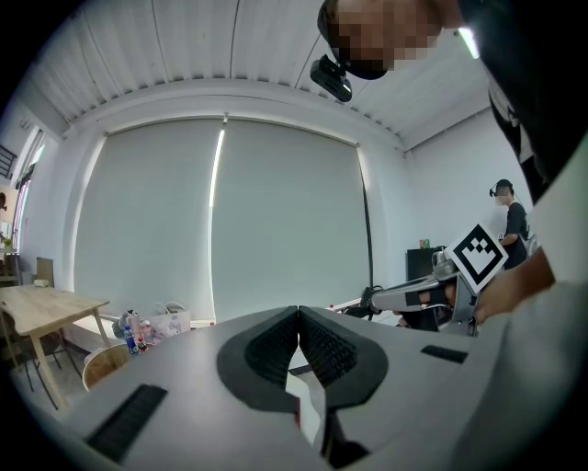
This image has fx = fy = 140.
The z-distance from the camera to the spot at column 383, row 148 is 1.63 meters.
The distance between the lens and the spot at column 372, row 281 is 1.55 meters.
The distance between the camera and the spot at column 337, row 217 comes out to 1.46 meters.
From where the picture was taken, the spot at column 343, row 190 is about 1.53 meters away.
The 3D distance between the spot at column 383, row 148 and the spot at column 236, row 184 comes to 2.03 meters.
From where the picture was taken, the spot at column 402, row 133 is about 1.64 meters away.
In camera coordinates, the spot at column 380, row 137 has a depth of 1.60 meters.
